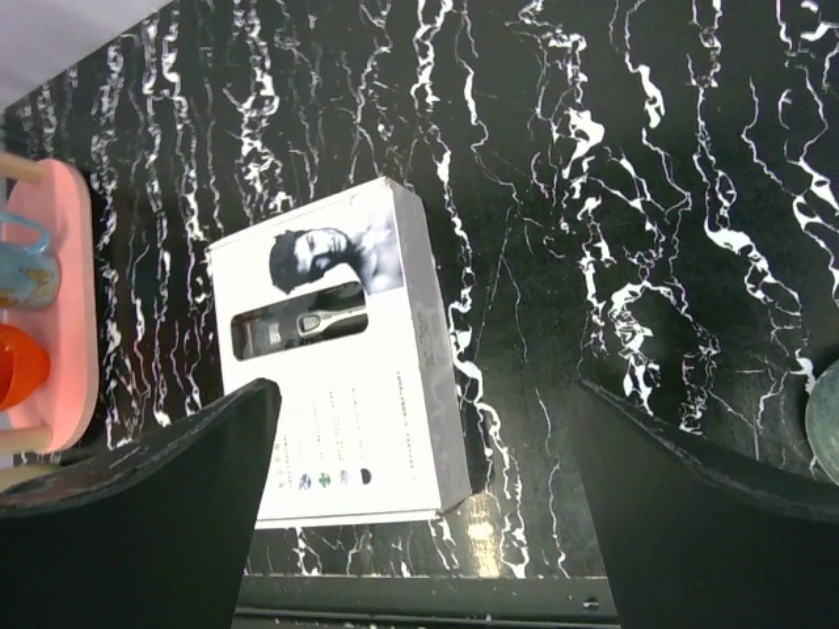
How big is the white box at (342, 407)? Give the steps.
Actual span: about 27.1 cm
Opposite edges: (314, 203), (358, 521)
Span in pixels = sqrt((358 - 314)^2 + (521 - 203)^2) = 321 px
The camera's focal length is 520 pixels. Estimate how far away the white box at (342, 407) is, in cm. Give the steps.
Distance from the camera = focal length * actual span / span in pixels = 520 * 27.1 / 321 = 43.9 cm
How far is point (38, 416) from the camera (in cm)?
66.0
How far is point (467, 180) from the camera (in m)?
0.458
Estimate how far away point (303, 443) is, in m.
0.439
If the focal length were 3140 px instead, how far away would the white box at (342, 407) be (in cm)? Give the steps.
Distance from the camera = focal length * actual span / span in pixels = 3140 * 27.1 / 321 = 265.1 cm
